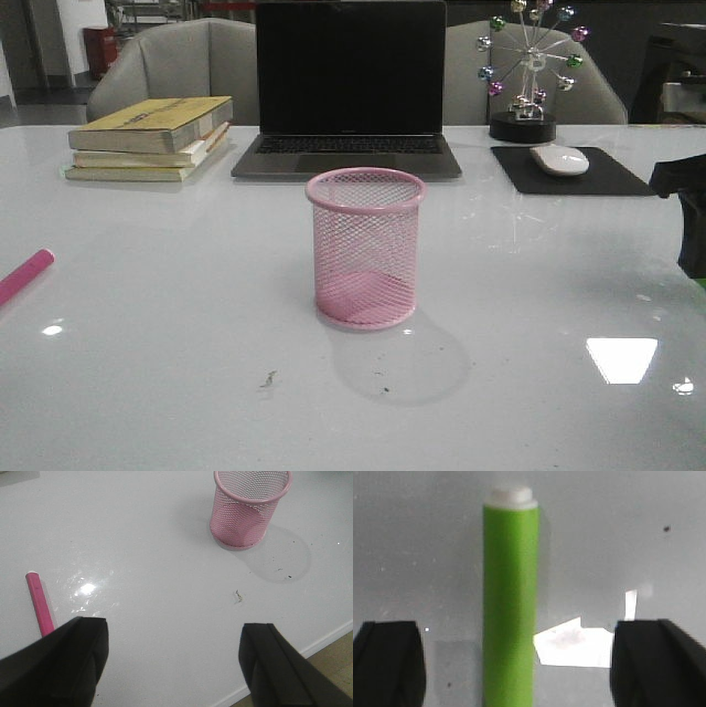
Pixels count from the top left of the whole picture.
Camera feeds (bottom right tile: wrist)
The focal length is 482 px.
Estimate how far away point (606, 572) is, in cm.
14.9
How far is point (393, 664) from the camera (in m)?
0.09
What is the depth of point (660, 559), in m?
0.15
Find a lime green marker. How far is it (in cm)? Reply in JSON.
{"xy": [512, 637], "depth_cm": 14.5}
